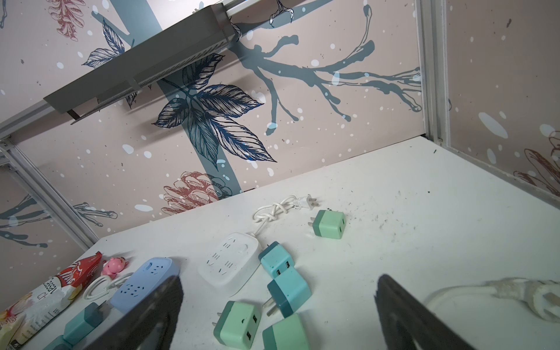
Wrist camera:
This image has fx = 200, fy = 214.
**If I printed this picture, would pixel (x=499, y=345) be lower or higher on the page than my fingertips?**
In the picture, pixel (x=499, y=345) appears lower than the fingertips.

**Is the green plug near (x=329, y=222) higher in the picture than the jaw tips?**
Yes.

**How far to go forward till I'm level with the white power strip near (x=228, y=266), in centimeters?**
16.1 centimetres ahead.

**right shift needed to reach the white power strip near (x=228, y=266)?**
no

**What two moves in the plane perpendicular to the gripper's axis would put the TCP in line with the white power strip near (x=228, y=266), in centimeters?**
It's 8.0 centimetres to the left and 18.7 centimetres down in the gripper's frame.

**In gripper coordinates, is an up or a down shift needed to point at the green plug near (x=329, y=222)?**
In the tool frame, the vertical direction toward the green plug near (x=329, y=222) is down.

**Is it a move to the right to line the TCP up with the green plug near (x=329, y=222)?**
yes

